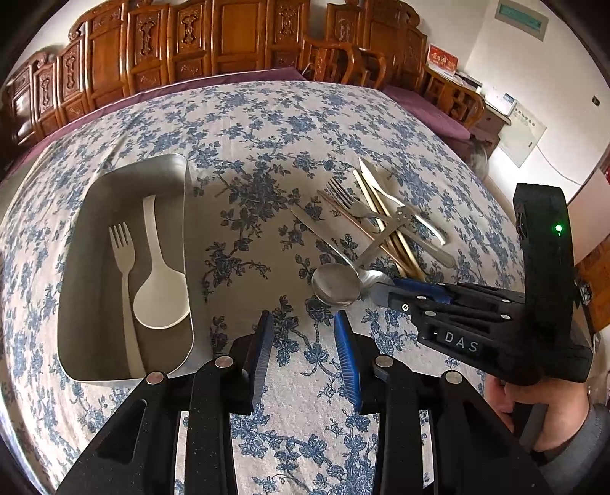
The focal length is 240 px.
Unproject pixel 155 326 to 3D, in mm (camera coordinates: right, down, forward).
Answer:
(-106, 48, 137)

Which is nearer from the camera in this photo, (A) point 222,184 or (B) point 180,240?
(B) point 180,240

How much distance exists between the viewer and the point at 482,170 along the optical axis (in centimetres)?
129.2

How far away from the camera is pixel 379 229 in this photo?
0.827 ft

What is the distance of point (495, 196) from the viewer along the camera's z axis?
1.293m

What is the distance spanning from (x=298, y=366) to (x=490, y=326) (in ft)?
0.447

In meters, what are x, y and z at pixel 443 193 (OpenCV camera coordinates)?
(0.223, -0.105, 0.319)

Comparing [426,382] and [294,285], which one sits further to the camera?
[294,285]

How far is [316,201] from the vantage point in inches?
10.22

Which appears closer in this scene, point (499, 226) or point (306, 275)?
point (306, 275)

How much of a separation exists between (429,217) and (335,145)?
0.589ft

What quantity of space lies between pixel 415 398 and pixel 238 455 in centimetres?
14.6

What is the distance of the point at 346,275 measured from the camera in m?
0.199

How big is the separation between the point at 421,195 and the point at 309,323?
0.818 feet

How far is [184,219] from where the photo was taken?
161 mm

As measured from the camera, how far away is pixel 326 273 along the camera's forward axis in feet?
0.648

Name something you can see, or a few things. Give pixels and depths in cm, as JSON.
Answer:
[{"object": "blue floral cloth", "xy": [267, 126], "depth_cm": 34.1}, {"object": "white plastic spoon", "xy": [158, 289], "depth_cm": 16.0}, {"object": "metal tray", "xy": [179, 168], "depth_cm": 20.5}, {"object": "white plastic fork", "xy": [124, 267], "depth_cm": 17.9}]

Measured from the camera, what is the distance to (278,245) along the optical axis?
0.222 m
